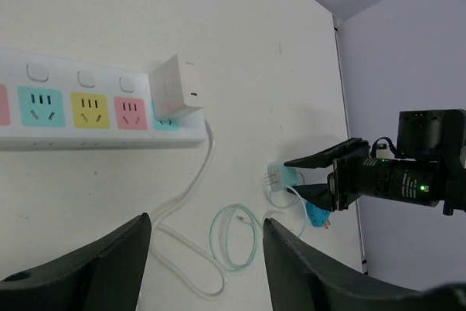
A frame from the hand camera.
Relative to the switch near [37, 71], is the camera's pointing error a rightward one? yes
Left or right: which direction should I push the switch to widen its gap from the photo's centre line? left
